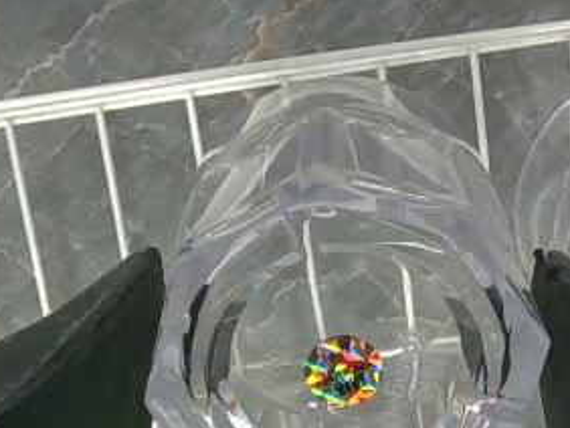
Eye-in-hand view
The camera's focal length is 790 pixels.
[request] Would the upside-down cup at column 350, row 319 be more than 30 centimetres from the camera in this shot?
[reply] no
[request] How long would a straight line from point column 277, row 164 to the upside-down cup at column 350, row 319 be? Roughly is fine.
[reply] roughly 3 centimetres
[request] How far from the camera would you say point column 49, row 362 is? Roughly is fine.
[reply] roughly 10 centimetres
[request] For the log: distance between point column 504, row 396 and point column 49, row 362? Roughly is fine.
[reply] roughly 7 centimetres
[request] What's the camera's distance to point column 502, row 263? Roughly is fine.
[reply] roughly 13 centimetres
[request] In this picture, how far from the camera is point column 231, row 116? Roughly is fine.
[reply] roughly 27 centimetres
